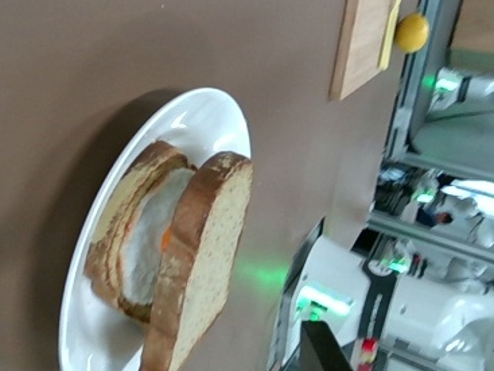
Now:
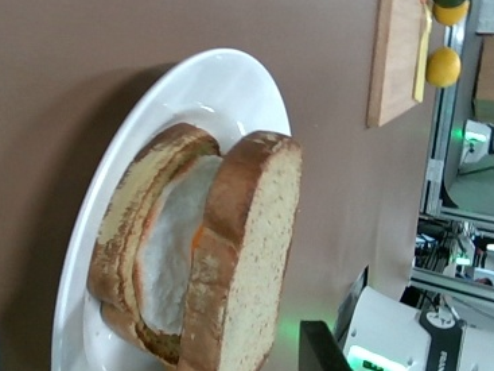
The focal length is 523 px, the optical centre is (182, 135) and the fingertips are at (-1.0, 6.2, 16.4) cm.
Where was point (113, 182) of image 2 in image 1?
[104, 203]
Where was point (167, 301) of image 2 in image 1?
[142, 282]
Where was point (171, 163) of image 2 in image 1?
[148, 180]
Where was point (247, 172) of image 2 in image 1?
[203, 197]
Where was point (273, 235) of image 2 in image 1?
[226, 232]
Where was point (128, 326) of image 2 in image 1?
[111, 300]
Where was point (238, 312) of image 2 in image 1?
[195, 293]
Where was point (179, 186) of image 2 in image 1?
[153, 197]
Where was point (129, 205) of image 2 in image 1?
[115, 215]
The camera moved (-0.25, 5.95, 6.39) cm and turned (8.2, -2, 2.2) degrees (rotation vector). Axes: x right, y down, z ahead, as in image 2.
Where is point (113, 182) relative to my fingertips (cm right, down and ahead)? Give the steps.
Match in image 1: (104, 203)
Lens distortion: small
With the camera's turn undone = (104, 203) rotated by (-8.2, 2, -2.2) degrees = (125, 283)
Parallax in y = 283 - 182 = 101 px
Pixels from centre = 283 - 135 = 148 px
Depth = (focal length * move down - pixels from centre * move ahead) / parallax = (523 * 5.95 - 148 * 6.39) / 101 = (3111.85 - 945.72) / 101 = 2166.13 / 101 = 21.4 cm
Right of the camera = (x - centre x) * depth / focal length = (113 - 182) * 21.4 / 523 = -2.8 cm
Down from the camera = (y - centre y) * depth / focal length = (182 - 135) * 21.4 / 523 = 1.9 cm
From the fingertips = (right, down, depth) - fingertips = (-2.8, 1.9, 21.4) - (-1.0, 6.2, 16.4) = (-1.8, -4.3, 5.0) cm
Would closing now pinch that exact spot? no
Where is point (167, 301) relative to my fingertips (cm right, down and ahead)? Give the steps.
Match in image 1: (142, 282)
Lens distortion: small
With the camera's turn undone = (142, 282) rotated by (-8.2, 2, -2.2) degrees = (166, 368)
Parallax in y = 368 - 301 = 67 px
Pixels from centre = 368 - 135 = 233 px
Depth = (focal length * move down - pixels from centre * move ahead) / parallax = (523 * 5.95 - 233 * 6.39) / 67 = (3111.85 - 1488.87) / 67 = 1622.98 / 67 = 24.2 cm
Right of the camera = (x - centre x) * depth / focal length = (167 - 182) * 24.2 / 523 = -0.7 cm
Down from the camera = (y - centre y) * depth / focal length = (301 - 135) * 24.2 / 523 = 7.7 cm
From the fingertips = (right, down, depth) - fingertips = (-0.7, 7.7, 24.2) - (-1.0, 6.2, 16.4) = (0.3, 1.5, 7.8) cm
Would closing now pinch that exact spot? no
